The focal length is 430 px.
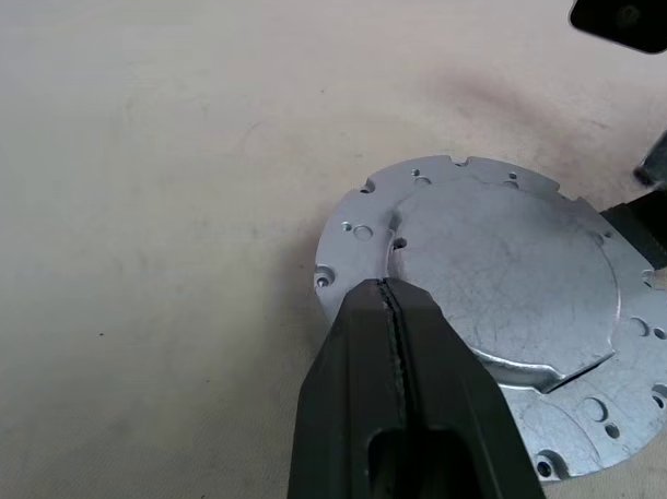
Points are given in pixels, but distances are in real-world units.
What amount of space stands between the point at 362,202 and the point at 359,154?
0.201ft

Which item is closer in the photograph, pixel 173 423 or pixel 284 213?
pixel 173 423

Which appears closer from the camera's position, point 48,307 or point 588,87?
point 48,307

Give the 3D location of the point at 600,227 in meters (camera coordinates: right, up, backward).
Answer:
(0.079, 0.006, -0.127)

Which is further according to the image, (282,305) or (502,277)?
(282,305)

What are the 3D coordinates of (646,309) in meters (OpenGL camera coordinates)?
(0.081, -0.016, -0.111)

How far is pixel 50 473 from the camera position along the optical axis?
0.096 meters

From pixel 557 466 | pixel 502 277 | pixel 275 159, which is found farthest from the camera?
pixel 275 159

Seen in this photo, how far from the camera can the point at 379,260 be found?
0.115 meters

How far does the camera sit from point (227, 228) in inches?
5.79

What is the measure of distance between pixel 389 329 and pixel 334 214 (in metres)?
0.057

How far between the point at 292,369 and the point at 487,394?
68 millimetres

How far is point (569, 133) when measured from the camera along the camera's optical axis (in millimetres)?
219

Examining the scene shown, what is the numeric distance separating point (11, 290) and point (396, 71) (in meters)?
0.197

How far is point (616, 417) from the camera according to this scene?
0.094m

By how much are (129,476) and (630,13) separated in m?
0.195

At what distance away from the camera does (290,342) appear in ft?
0.408

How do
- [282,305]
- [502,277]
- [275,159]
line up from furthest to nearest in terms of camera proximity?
[275,159], [282,305], [502,277]

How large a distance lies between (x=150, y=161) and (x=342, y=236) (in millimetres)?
87

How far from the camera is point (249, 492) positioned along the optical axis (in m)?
0.099

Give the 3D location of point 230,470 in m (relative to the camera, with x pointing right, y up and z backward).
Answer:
(-0.025, -0.053, -0.102)

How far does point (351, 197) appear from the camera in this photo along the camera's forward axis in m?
0.129

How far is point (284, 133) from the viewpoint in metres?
0.184
